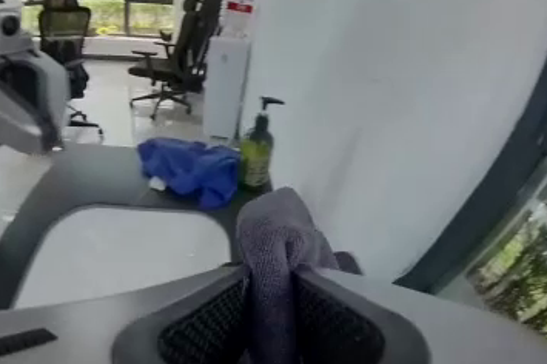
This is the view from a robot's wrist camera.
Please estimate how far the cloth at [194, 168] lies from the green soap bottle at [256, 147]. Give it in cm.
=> Around 12.0 cm.
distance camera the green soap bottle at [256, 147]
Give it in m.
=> Somewhere near 0.411 m.
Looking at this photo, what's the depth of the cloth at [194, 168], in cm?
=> Roughly 41.1 cm from the viewpoint.
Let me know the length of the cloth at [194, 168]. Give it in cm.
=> 18.0 cm, roughly.
